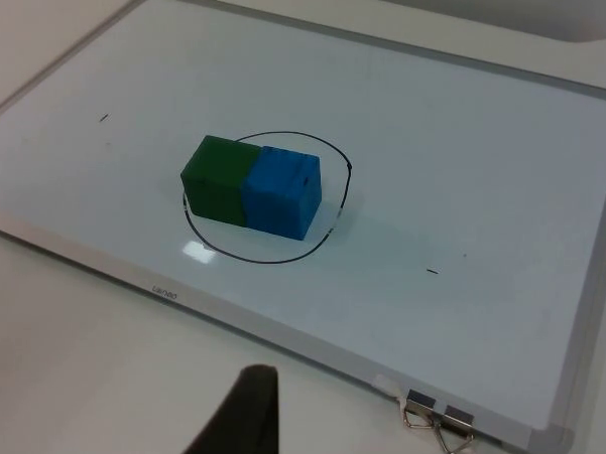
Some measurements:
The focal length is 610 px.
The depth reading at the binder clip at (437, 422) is 0.388 m.
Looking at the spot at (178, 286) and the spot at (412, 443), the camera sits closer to the spot at (412, 443).
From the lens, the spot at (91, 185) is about 0.544 m away.
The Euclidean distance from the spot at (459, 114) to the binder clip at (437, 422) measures 0.314 m.
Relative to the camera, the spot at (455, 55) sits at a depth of 0.654 m.
